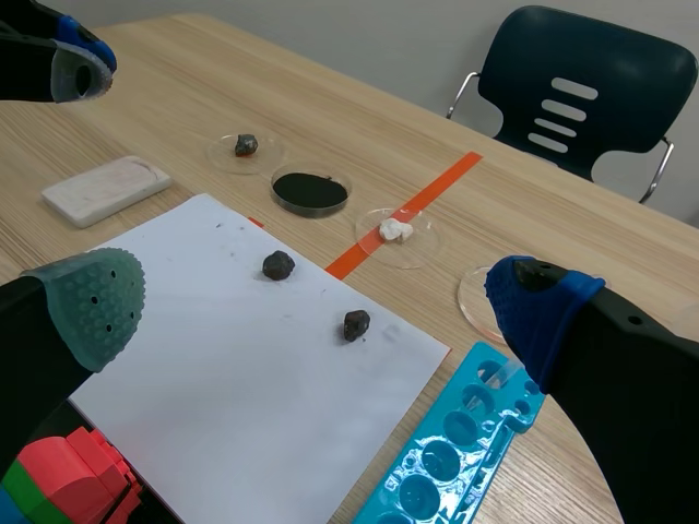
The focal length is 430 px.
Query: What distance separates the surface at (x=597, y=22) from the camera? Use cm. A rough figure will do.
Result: ~95 cm
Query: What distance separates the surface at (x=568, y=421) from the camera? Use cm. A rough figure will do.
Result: ~32 cm
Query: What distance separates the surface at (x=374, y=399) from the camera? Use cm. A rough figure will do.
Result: ~31 cm
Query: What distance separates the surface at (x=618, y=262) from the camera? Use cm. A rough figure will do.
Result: ~47 cm
